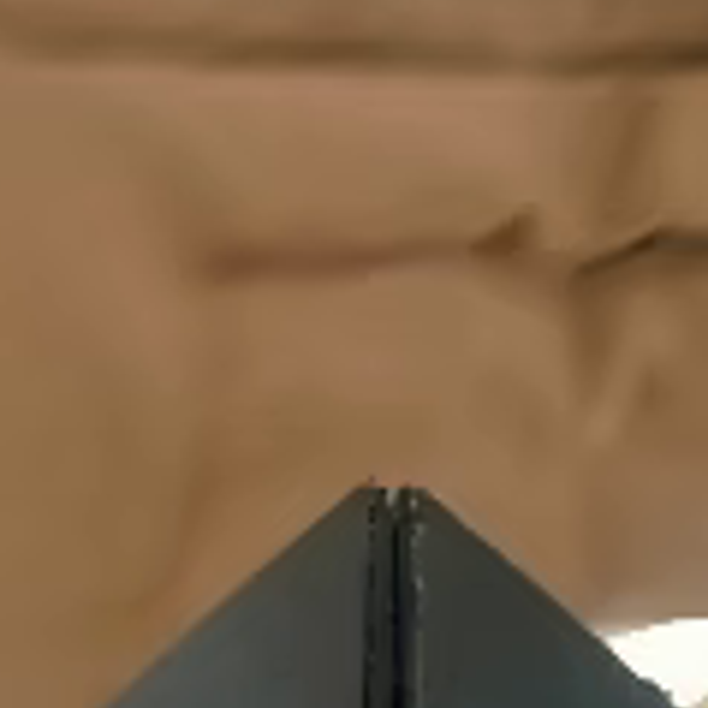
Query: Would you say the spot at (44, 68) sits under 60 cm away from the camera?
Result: Yes.
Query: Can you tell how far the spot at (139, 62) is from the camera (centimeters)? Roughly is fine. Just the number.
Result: 30
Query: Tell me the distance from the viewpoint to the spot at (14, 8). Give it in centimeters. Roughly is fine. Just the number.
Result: 28
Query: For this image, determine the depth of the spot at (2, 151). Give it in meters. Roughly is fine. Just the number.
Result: 0.28
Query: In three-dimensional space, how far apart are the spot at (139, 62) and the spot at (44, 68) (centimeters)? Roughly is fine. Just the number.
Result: 2
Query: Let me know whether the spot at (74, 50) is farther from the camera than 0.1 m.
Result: Yes.
